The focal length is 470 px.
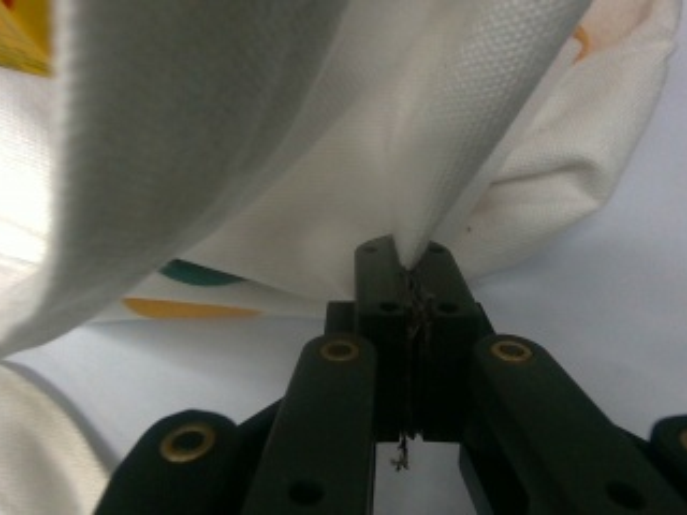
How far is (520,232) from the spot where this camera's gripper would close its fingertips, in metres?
0.045

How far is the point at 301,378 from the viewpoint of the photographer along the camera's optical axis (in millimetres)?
65

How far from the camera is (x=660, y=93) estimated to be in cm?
14.7

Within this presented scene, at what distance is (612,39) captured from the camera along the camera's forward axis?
153 millimetres

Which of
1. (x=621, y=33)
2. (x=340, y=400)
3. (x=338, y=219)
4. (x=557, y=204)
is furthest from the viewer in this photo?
(x=621, y=33)

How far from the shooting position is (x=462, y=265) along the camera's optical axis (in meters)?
0.119

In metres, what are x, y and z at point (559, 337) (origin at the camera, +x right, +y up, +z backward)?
(0.057, -0.021, -0.121)

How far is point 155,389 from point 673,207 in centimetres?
15.5

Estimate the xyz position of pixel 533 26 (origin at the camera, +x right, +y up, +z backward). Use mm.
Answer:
(25, 30, -61)

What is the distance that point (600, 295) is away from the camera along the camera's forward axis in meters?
0.124

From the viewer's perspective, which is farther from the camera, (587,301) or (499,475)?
(587,301)

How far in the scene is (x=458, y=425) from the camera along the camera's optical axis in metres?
0.079

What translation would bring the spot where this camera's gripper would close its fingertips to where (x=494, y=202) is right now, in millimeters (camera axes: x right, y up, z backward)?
(30, 21, -11)

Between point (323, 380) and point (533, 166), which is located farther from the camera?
point (533, 166)

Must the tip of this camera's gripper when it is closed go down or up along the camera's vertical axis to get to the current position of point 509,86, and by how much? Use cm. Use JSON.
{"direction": "up", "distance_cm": 3.1}

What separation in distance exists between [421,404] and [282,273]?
4.1 cm

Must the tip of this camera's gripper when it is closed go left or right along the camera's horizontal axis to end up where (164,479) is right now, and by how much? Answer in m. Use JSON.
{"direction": "left", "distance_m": 0.030}

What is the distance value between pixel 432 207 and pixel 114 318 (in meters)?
0.103

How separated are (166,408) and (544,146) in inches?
5.02

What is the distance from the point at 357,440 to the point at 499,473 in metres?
0.026

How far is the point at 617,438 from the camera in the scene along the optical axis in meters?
0.053

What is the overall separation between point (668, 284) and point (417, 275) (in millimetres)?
80

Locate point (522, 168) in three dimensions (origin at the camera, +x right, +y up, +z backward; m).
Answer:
(0.051, 0.025, -0.132)

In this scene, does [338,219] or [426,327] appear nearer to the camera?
[426,327]

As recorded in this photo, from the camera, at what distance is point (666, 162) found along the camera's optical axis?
0.138 meters

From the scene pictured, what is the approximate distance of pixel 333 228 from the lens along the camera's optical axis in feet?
0.350

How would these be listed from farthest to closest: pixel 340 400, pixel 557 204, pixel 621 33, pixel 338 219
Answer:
1. pixel 621 33
2. pixel 557 204
3. pixel 338 219
4. pixel 340 400
